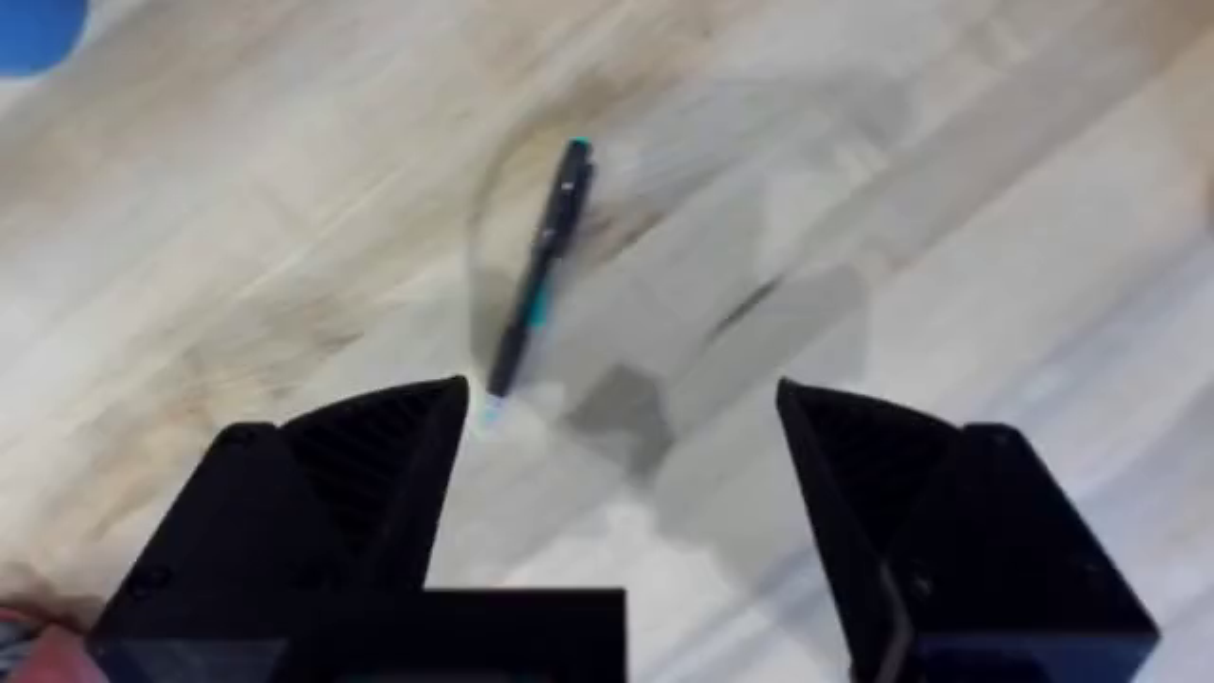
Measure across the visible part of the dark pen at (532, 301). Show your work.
Physical size ≈ 13.9 cm
Endpoints: (494, 416), (586, 141)
Size in pixels = √((586 − 494)² + (416 − 141)²) = 290 px
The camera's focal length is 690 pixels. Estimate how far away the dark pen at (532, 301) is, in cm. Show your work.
Distance = focal length × physical size ÷ size in pixels = 690 × 13.9 ÷ 290 = 33.1 cm
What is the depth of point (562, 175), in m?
0.325
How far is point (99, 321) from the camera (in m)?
0.335
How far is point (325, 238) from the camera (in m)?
0.334
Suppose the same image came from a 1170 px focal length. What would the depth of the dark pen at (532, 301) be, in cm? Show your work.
Distance = focal length × physical size ÷ size in pixels = 1170 × 13.9 ÷ 290 = 56.1 cm
